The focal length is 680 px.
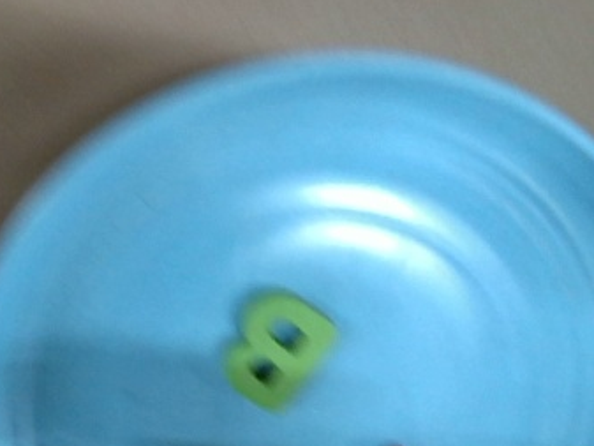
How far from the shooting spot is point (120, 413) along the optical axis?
0.186 metres

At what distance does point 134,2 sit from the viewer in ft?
0.575

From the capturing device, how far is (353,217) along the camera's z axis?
188 millimetres

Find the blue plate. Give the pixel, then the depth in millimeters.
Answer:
(519, 170), 185 millimeters

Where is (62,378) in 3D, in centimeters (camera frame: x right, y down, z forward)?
(-6.5, 4.3, 18.0)

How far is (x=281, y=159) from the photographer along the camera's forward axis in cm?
17.9

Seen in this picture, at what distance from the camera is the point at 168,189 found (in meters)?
0.174

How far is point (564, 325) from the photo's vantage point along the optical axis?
199mm

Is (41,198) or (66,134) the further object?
(66,134)

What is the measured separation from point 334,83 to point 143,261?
67 mm

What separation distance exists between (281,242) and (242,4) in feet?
0.205

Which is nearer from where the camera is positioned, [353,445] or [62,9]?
[62,9]

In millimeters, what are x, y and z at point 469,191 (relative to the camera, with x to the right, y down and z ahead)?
(45, -8, 187)

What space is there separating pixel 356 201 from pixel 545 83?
0.060m

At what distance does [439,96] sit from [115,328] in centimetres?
10.3

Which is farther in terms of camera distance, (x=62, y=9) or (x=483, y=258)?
(x=483, y=258)

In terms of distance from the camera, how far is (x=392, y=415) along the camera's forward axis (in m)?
0.200

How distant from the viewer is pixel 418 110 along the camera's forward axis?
0.578ft
